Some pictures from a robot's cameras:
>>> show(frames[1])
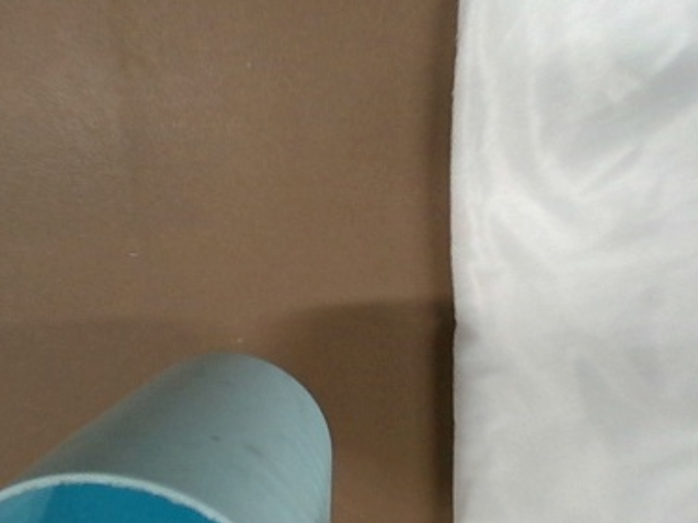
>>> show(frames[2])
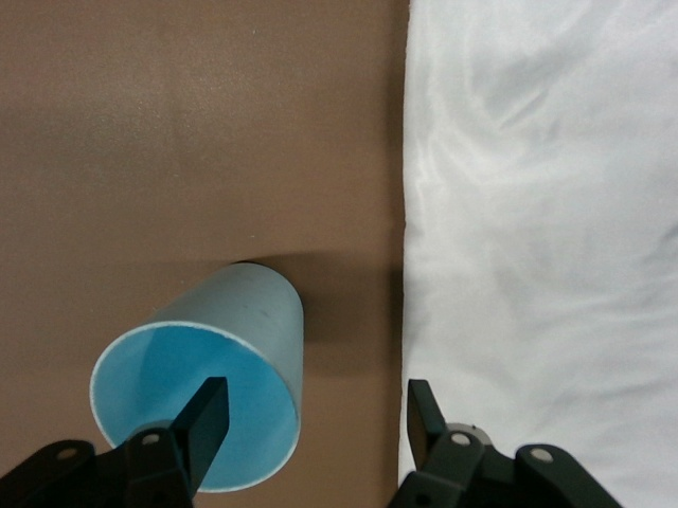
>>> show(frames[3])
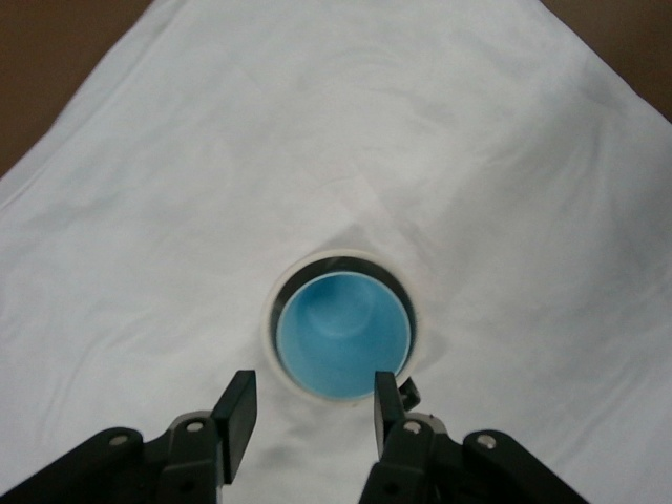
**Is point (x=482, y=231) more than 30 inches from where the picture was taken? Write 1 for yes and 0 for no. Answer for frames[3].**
0

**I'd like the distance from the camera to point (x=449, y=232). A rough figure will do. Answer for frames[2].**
about 8 inches

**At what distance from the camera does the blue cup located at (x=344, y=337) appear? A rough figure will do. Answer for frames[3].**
about 12 inches

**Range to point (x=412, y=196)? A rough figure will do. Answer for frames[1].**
about 10 inches

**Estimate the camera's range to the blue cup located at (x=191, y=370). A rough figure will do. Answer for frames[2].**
about 8 inches

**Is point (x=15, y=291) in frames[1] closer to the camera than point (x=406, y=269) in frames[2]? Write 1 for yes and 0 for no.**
0

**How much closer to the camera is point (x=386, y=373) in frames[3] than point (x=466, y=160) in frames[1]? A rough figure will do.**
3 inches

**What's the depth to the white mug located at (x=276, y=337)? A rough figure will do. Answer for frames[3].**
about 9 inches

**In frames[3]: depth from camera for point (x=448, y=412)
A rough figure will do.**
about 12 inches

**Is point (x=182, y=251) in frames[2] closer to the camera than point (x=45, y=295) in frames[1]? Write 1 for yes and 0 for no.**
1

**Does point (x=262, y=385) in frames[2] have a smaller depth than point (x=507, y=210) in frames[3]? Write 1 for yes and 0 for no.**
1

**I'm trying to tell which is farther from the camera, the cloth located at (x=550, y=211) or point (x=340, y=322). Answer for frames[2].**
point (x=340, y=322)

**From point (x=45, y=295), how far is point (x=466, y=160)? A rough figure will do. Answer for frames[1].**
about 6 inches

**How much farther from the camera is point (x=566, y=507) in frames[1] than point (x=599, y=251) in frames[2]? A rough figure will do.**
2 inches

